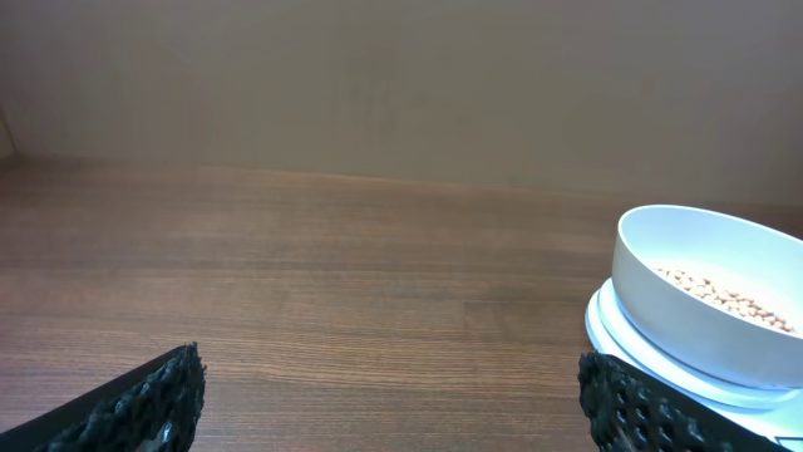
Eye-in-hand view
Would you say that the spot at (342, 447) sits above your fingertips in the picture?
no
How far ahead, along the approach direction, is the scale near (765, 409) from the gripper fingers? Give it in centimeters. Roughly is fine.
12 centimetres
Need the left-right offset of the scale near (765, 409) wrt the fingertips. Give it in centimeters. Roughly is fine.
25 centimetres right
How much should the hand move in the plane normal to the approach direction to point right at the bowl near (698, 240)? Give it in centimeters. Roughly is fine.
27 centimetres right / 10 centimetres down
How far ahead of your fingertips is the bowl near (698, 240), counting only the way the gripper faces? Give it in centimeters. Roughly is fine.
25 centimetres
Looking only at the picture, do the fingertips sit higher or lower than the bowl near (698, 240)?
lower
